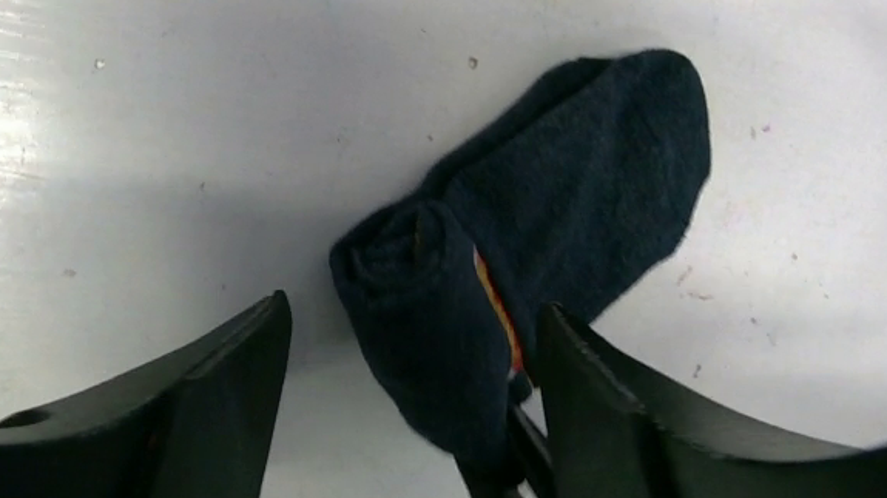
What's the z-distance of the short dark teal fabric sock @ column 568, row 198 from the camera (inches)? 6.9 in from the camera.
